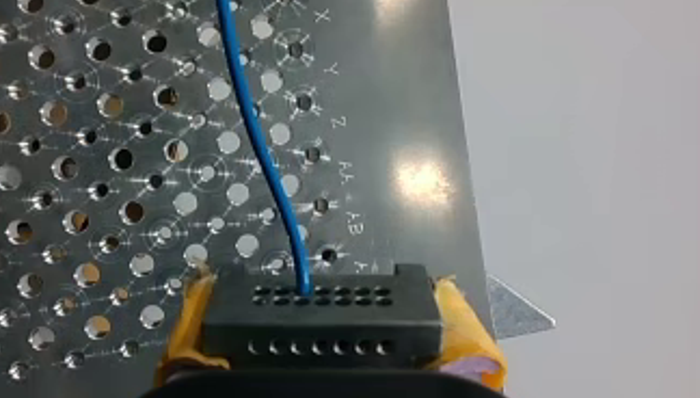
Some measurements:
Query: Which one is more in the foreground, point x=65, y=5 or the connector at pixel x=316, y=316? Use a full sentence.
Result: Of point x=65, y=5 and the connector at pixel x=316, y=316, the shallower in depth is the connector at pixel x=316, y=316.
Query: Does point x=539, y=388 fall at a range of less than 38 centimetres from the camera?
Result: yes
Query: From where this photo was taken, how far away is point x=456, y=241, in cm? Use a full sentence.
Result: From the viewpoint of this photo, point x=456, y=241 is 26.1 centimetres away.
Query: Point x=456, y=241 from the connector at pixel x=316, y=316, distance, in cm? Use a full sentence.
Result: The straight-line distance between point x=456, y=241 and the connector at pixel x=316, y=316 is 16.2 centimetres.
Query: I need to know: is point x=392, y=193 over 13 centimetres from the camera?
Result: yes
Query: Check if point x=426, y=20 is closer to camera than point x=588, y=381.
Result: yes
Query: What's the depth of point x=68, y=20 in this frame, in cm? Use a full sentence.
Result: Relative to the camera, point x=68, y=20 sits at a depth of 23.0 centimetres.
